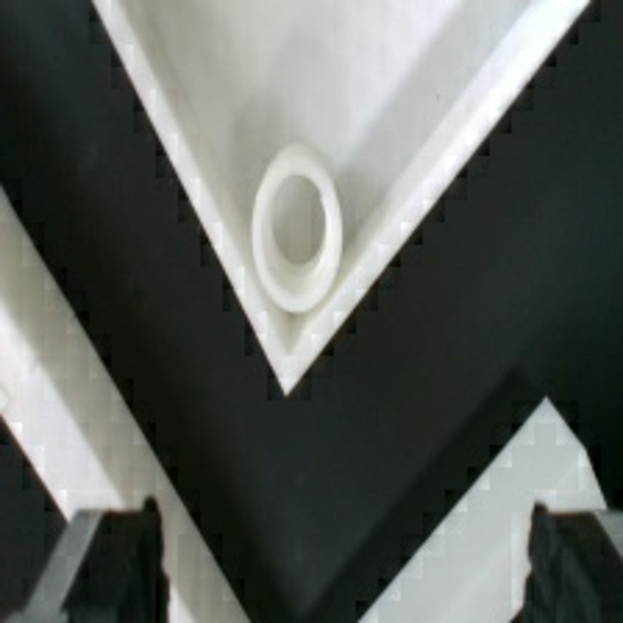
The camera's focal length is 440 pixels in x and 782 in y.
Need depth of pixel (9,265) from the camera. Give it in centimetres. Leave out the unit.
16.9
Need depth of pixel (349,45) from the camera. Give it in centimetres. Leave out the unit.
17.4
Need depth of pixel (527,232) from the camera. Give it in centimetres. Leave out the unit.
19.0
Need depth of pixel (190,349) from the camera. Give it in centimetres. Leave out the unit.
19.3
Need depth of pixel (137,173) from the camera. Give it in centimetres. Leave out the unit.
18.0
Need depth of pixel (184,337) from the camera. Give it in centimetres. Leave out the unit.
19.2
